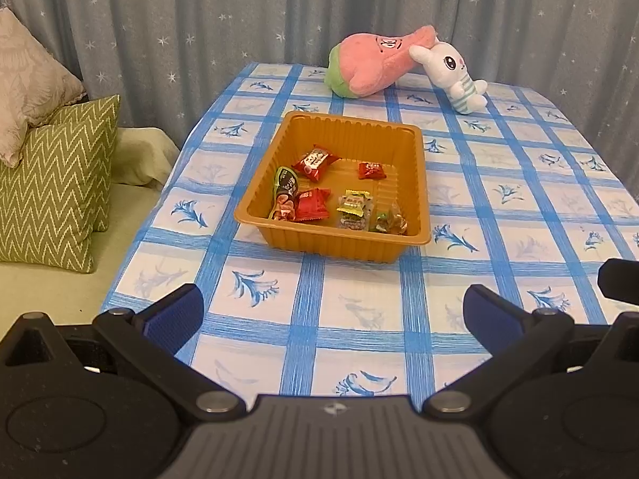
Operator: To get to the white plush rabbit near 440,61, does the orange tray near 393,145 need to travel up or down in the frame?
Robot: up
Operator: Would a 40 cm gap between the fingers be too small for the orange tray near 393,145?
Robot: No
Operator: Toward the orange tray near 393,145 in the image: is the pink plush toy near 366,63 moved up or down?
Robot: down
